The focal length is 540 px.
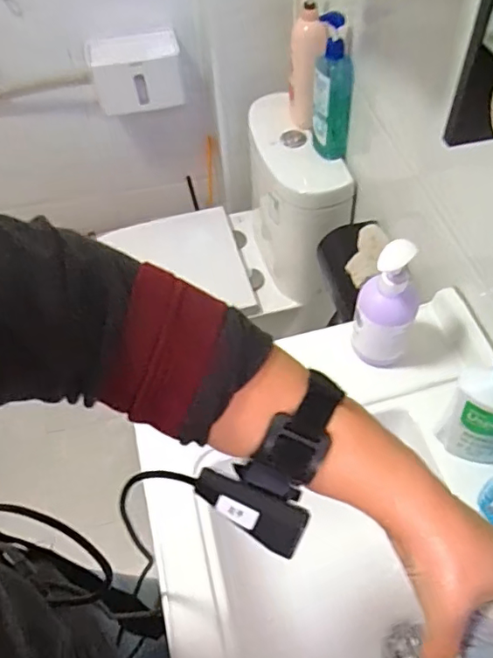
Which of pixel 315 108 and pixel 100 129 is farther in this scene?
pixel 100 129

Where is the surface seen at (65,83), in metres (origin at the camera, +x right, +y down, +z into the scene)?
(-0.414, -0.568, 1.296)

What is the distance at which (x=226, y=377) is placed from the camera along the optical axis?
0.288m

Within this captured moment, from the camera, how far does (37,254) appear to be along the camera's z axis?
0.855ft

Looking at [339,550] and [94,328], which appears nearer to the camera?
[94,328]

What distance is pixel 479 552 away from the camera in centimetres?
30.7

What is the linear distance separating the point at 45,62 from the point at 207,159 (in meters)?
0.459

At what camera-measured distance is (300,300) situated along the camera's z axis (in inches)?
50.35

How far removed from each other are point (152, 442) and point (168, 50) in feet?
3.183

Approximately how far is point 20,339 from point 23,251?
41mm

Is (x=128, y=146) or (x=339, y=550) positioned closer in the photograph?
(x=339, y=550)

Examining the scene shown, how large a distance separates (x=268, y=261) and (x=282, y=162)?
11.93 inches

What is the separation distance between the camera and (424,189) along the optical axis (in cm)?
112.8

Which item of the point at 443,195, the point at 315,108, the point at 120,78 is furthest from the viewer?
the point at 120,78

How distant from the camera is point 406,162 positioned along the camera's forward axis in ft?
3.658

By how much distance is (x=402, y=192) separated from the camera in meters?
1.140

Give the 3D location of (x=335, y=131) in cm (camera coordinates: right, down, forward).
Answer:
(17.6, -38.7, 104.7)

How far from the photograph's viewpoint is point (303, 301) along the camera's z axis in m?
1.275

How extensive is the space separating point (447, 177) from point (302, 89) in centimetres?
35.6

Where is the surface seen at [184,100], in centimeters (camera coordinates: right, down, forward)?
(-14.7, -55.3, 132.5)

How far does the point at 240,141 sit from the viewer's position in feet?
4.846

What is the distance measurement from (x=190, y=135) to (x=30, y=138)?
0.396m

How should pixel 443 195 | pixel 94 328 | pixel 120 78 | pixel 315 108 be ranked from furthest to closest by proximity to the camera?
pixel 120 78 → pixel 443 195 → pixel 315 108 → pixel 94 328
